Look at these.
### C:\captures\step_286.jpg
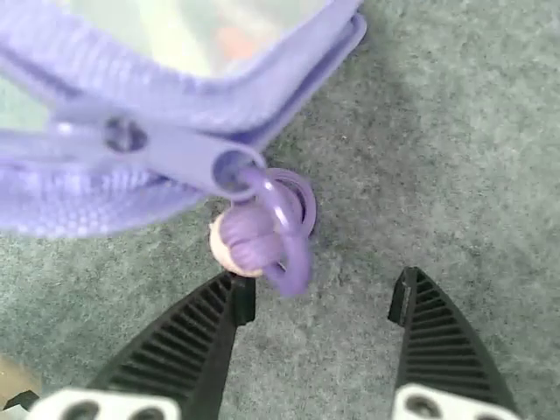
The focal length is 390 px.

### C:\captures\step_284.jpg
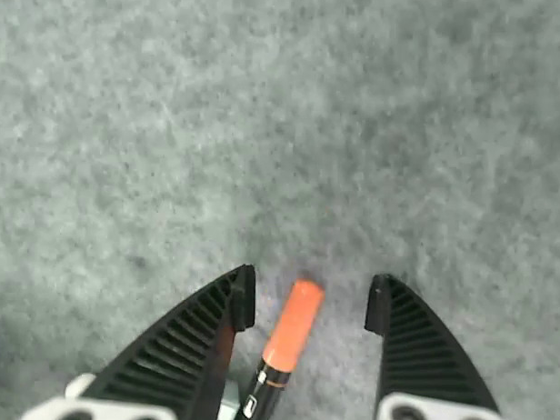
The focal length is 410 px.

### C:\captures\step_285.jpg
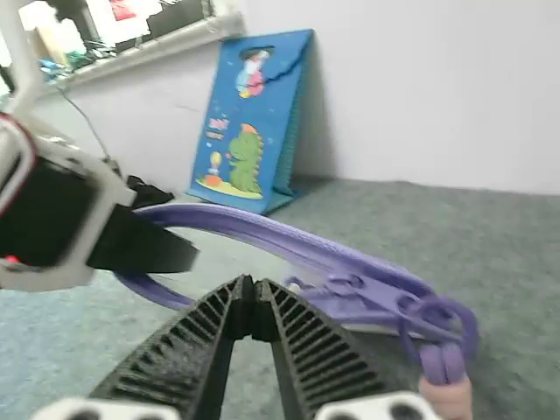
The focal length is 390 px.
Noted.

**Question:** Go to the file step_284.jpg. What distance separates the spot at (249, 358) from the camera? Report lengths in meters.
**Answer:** 0.131

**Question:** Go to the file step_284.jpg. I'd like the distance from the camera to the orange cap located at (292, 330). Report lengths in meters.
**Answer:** 0.118

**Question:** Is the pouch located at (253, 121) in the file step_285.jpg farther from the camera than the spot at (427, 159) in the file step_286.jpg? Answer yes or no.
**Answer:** Yes

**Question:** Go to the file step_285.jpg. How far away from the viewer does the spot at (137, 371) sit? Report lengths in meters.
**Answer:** 0.084

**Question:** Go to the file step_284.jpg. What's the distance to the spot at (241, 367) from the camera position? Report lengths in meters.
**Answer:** 0.132

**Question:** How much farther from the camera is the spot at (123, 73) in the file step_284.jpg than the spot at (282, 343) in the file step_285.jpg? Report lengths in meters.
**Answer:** 0.025

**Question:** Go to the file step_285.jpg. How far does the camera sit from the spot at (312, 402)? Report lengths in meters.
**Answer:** 0.079

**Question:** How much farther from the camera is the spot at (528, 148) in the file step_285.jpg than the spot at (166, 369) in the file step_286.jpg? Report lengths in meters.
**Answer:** 0.325

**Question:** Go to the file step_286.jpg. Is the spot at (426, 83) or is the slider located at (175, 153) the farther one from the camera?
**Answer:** spot at (426, 83)

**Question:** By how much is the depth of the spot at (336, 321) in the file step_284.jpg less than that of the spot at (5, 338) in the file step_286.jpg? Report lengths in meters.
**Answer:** 0.080

